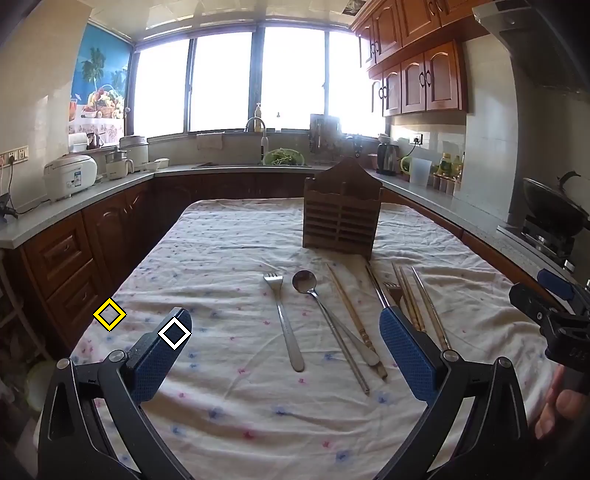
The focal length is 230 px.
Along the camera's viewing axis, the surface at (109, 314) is 9 inches out.
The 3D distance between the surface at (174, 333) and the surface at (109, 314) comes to 10 inches.
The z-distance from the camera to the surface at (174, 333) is 3 inches.
